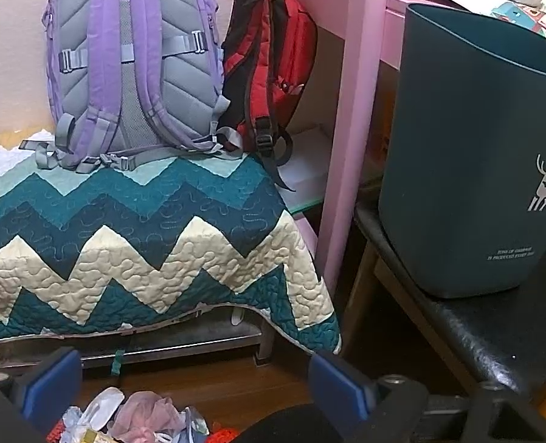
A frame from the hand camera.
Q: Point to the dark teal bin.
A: (492,152)
